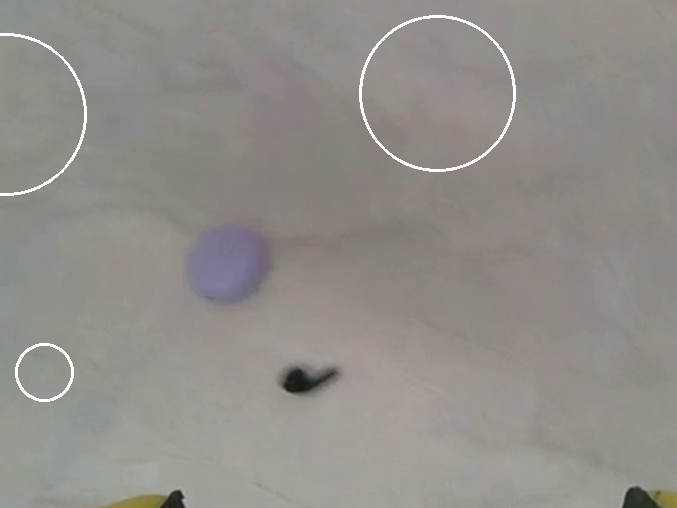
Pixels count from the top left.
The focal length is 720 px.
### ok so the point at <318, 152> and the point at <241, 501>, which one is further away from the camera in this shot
The point at <318, 152>.

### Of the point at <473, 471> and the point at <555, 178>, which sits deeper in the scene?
The point at <555, 178>.

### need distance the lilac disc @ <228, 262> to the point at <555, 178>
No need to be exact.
21cm.

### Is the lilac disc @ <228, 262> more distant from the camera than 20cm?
Yes.

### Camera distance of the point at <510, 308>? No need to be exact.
40cm.

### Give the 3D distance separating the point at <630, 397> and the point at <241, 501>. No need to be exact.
22cm.

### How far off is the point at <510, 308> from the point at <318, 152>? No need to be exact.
17cm.

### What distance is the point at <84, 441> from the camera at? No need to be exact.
44cm.

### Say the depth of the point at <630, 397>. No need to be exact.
36cm.

